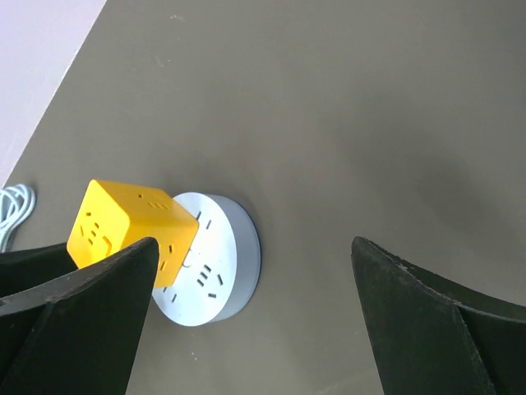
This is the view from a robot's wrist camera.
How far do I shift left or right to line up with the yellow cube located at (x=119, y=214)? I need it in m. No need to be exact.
0.09 m left

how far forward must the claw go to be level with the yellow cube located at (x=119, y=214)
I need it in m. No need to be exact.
approx. 0.04 m

